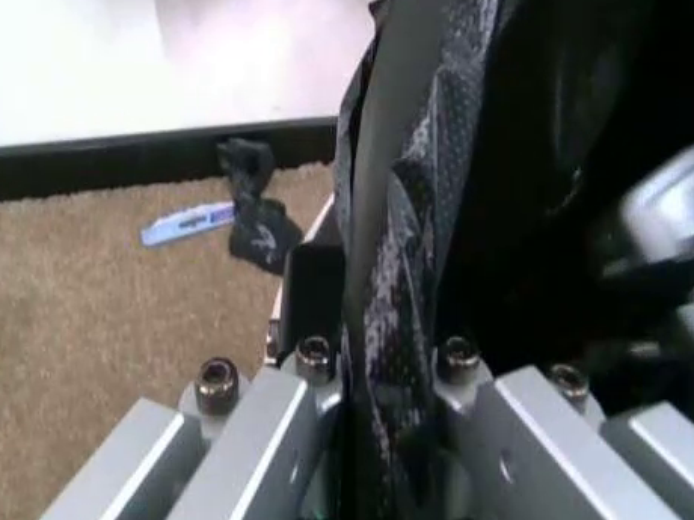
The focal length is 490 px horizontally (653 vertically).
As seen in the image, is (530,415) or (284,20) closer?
(530,415)

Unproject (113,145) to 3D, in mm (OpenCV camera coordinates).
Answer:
(-247, -91, 500)

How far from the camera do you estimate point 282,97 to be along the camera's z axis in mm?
549

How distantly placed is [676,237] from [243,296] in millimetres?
406

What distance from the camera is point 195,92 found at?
1.658 ft

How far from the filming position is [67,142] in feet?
1.587

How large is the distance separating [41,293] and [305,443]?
465 mm

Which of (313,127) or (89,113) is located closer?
(89,113)

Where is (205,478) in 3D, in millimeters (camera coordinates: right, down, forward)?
(-20, 23, 68)

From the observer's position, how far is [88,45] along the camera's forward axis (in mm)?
435

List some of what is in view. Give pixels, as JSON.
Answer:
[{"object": "round white plastic trash bin", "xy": [396, 95]}]

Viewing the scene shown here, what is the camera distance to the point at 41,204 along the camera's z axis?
0.498 m

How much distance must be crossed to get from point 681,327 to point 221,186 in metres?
0.479

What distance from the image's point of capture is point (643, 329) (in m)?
0.175

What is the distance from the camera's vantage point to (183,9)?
1.475ft

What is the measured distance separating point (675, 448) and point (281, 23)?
0.479m

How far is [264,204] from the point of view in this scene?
0.560 metres

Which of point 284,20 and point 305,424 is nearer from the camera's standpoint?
point 305,424
